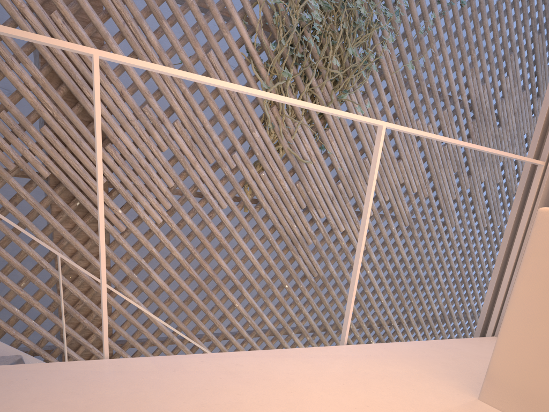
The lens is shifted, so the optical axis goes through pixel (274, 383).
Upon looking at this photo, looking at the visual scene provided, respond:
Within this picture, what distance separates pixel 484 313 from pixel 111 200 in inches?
63.7

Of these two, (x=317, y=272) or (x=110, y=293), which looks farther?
(x=317, y=272)

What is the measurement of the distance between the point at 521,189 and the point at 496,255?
289 centimetres

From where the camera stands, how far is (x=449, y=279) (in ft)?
11.7

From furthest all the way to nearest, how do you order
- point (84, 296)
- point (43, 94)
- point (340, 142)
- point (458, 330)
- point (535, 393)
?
point (458, 330) > point (340, 142) > point (84, 296) > point (43, 94) > point (535, 393)

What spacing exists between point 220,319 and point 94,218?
2.79ft

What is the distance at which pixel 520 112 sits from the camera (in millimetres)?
3287

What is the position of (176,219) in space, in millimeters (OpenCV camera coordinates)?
(-798, -1327, 3577)

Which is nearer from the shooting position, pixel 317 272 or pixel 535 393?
pixel 535 393

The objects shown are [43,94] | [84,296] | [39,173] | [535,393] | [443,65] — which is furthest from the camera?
[443,65]

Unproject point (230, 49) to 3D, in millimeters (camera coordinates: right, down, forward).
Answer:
(-203, -1532, 2022)

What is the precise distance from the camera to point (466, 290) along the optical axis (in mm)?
3783

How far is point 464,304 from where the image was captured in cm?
383

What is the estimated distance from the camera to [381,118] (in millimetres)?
2609

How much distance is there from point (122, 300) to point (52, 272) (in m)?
1.72

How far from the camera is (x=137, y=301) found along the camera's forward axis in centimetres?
220

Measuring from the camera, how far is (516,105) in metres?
3.23

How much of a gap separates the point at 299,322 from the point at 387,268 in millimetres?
814

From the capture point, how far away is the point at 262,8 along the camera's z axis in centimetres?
202

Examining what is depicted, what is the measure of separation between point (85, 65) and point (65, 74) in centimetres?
9

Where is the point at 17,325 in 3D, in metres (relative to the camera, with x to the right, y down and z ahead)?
(-1.94, -0.44, 3.34)

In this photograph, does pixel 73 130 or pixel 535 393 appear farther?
pixel 73 130

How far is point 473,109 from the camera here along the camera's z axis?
3026mm
